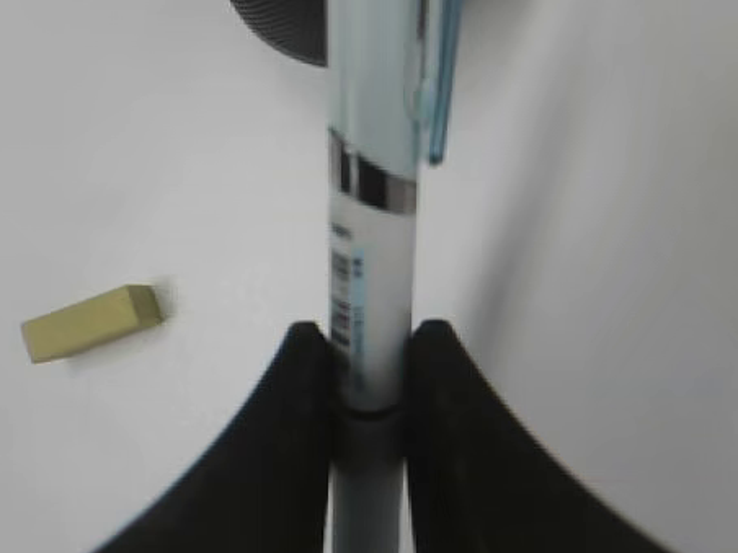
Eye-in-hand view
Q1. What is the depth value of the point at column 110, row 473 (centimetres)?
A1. 24 centimetres

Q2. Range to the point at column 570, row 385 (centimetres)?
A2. 23 centimetres

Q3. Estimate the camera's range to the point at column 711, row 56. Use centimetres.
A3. 23 centimetres

